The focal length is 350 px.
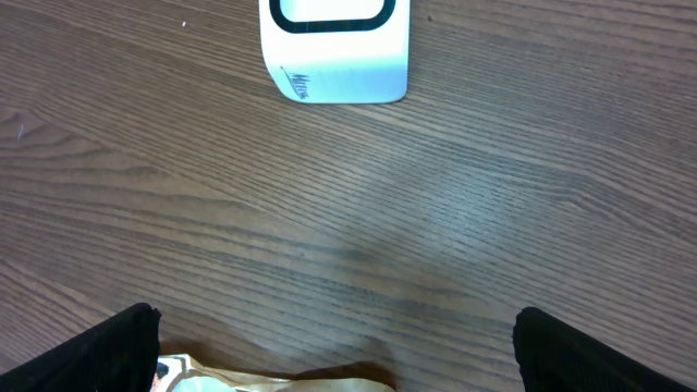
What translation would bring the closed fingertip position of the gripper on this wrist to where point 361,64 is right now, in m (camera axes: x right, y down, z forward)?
(0.009, -0.111, 0.112)

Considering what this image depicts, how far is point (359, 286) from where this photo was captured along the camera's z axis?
25.1cm

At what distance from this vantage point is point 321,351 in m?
0.25

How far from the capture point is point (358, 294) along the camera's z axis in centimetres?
25.1

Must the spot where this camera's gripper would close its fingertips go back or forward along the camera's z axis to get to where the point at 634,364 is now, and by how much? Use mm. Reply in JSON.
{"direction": "back", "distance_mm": 30}

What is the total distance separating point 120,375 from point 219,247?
196 millimetres

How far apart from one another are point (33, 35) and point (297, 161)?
27.7cm

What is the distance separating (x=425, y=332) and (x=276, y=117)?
191mm

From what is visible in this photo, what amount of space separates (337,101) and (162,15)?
0.17 metres

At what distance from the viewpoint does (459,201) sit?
245mm

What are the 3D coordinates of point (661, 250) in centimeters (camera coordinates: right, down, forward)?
(20.1, 3.6, 22.2)

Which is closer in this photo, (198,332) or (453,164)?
(453,164)

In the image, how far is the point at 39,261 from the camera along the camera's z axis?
296 mm

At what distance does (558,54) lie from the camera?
24.2cm

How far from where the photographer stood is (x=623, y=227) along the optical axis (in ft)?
0.74

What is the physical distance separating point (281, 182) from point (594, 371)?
22.6cm

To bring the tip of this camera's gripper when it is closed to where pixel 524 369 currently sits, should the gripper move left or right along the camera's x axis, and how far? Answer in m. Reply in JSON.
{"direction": "right", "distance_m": 0.046}

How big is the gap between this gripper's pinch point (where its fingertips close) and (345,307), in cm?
16.3

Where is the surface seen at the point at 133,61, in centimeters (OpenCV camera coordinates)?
(-17.9, -11.2, 29.6)

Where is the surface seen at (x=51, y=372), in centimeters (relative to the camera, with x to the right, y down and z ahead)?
(-5.1, 3.1, 6.1)

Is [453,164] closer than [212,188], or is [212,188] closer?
[453,164]

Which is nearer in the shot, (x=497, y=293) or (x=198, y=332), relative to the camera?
(x=497, y=293)

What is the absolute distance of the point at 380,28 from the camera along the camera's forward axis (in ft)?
0.64

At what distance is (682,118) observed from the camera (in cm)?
22.6

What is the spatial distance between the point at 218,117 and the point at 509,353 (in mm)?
271
